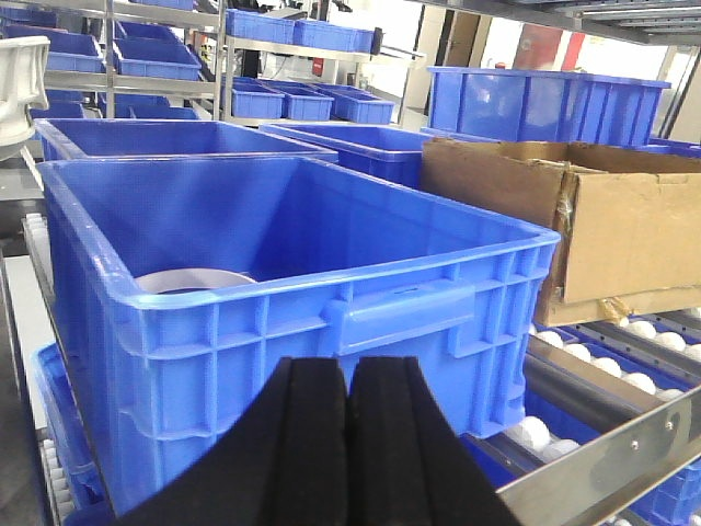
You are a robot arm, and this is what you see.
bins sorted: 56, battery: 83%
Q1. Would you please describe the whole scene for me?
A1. A blue plastic bin sits in the foreground on what looks like a roller conveyor, with a round, pale object partly visible inside it. A brown cardboard box stands to the right, and more blue bins are nearby. Behind them, metal shelves hold many more blue containers.

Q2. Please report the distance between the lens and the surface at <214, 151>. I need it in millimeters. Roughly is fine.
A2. 1134 millimetres.

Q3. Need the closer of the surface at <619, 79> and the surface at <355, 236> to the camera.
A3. The surface at <355, 236>.

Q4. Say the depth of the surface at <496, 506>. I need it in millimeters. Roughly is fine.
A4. 77 millimetres.

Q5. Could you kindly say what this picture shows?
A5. The picture shows a storage or warehouse-like area with blue plastic bins, a cardboard box and metal shelving, seen from behind a dark gripper.

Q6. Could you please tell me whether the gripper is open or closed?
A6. It looks closed.

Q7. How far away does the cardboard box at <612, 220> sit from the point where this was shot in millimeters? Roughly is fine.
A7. 642 millimetres.

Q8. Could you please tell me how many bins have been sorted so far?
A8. So far, 56 bins have been sorted.

